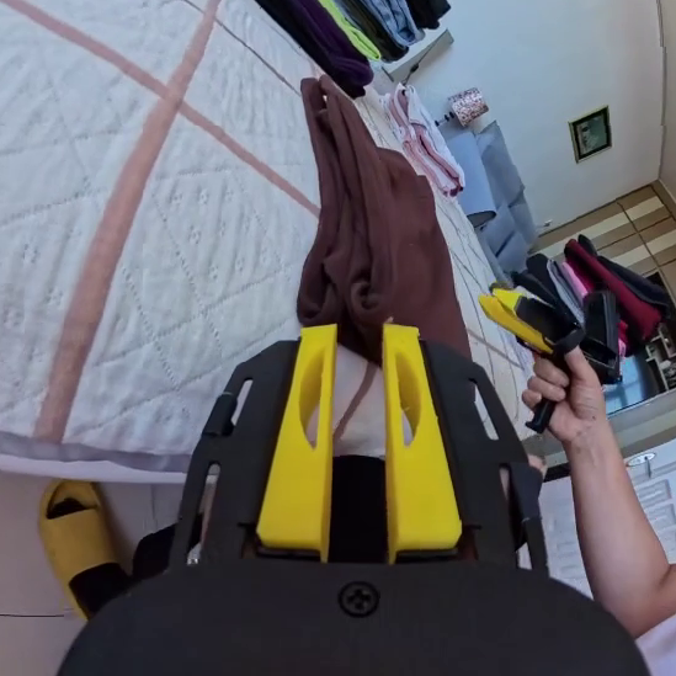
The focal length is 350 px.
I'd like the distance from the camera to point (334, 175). Approximately 30.8 cm.
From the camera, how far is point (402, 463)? Approximately 7.6 cm.
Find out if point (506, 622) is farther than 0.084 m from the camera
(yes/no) No.
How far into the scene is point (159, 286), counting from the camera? Approximately 15.1 cm.
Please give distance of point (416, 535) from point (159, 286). Approximately 14.9 cm.
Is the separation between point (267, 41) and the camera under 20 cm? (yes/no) No.
